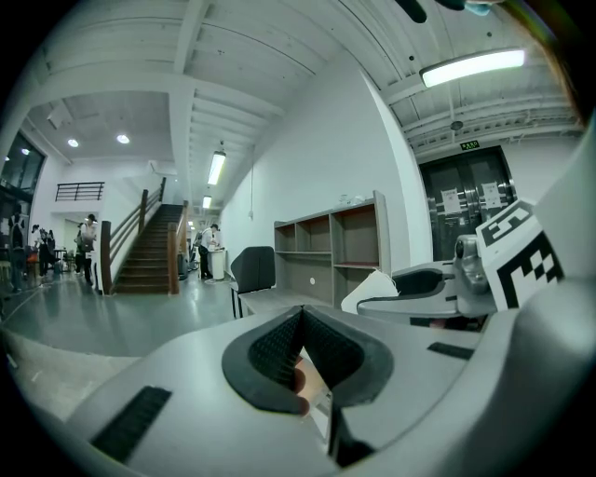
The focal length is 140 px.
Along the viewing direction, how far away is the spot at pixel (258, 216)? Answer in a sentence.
The camera is separated from the spot at pixel (258, 216) by 1.85 metres.

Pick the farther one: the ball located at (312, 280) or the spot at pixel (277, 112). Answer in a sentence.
Between the ball located at (312, 280) and the spot at pixel (277, 112), the object deeper in the scene is the spot at pixel (277, 112).

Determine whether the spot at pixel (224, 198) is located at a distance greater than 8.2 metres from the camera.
no

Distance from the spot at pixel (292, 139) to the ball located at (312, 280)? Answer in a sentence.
A string stretched from the ball located at (312, 280) to the spot at pixel (292, 139) would measure 1.32 metres.

